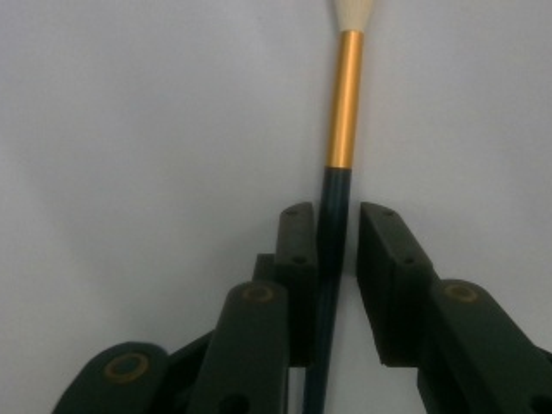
Question: Next: the brush at (x=338, y=130) or pixel (x=295, y=190), which is closer to the camera?
Answer: the brush at (x=338, y=130)

Question: What depth does the camera see pixel (x=271, y=99) at?
Answer: approx. 10.3 centimeters

Question: please estimate depth for pixel (x=40, y=18)
Answer: approx. 10.6 centimeters

Question: Give me the range from the camera to pixel (x=45, y=228).
Answer: approx. 11.4 centimeters

Question: Give the depth of pixel (x=35, y=209) relative to the camera.
Answer: approx. 11.3 centimeters

